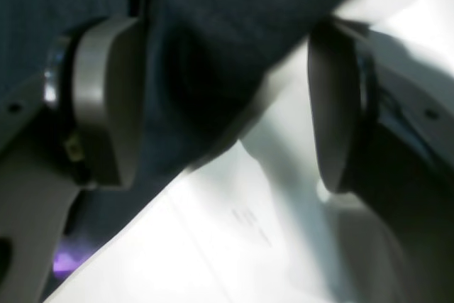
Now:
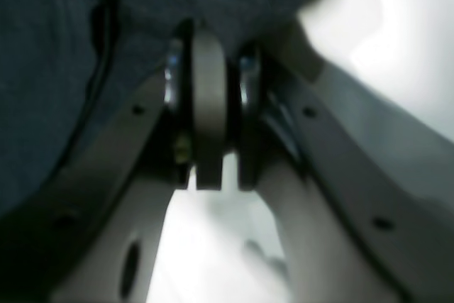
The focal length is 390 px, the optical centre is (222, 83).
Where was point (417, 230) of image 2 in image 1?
on the gripper
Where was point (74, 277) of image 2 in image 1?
on the gripper
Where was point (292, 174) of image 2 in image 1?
on the gripper
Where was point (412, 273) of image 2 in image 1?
on the gripper
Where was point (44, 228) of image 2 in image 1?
on the gripper
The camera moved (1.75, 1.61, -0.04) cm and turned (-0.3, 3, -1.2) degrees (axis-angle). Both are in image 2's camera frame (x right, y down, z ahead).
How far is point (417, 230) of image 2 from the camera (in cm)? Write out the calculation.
In image 1: it moves with the camera, so can't triangulate
Depth by eye ≈ 5.7 cm
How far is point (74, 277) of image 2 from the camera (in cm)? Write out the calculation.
In image 1: it moves with the camera, so can't triangulate
Depth by eye ≈ 4.9 cm
